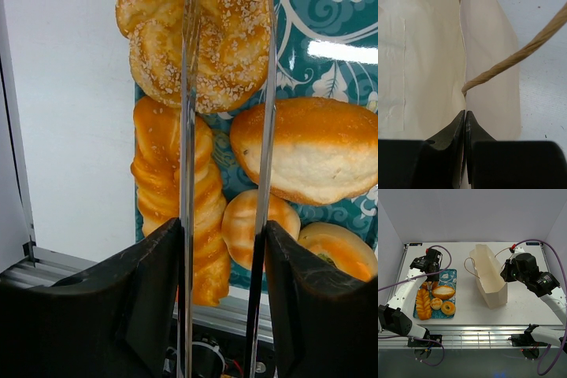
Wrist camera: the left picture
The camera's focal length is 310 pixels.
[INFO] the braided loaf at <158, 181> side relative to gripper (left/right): left
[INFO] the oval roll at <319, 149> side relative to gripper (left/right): right
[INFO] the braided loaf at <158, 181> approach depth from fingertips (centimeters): 12.3
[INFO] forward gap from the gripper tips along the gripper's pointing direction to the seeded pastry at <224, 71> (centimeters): 12.4
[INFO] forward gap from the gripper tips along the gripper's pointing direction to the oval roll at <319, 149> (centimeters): 9.7
